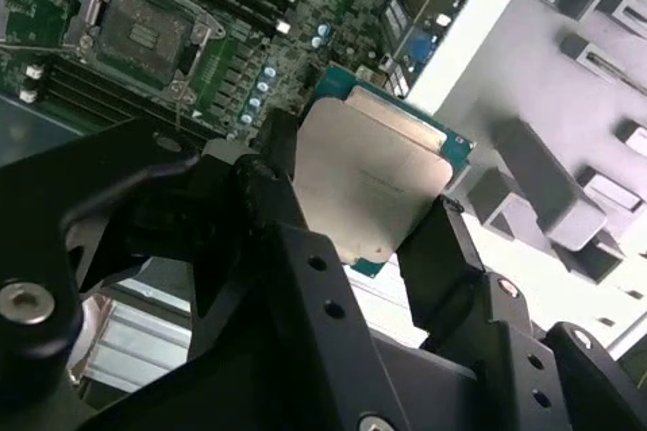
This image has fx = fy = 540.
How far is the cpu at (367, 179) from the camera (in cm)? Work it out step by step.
Physical span ≈ 4.1 cm
Edges: (297, 137), (425, 213)
Span in pixels = √((425 - 297)² + (213 - 137)²) = 149 px
Depth = focal length · physical span / span in pixels = 540 · 4.1 / 149 = 14.9 cm
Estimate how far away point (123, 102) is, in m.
0.410
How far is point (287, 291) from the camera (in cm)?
7.8
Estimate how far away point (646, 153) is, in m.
0.425
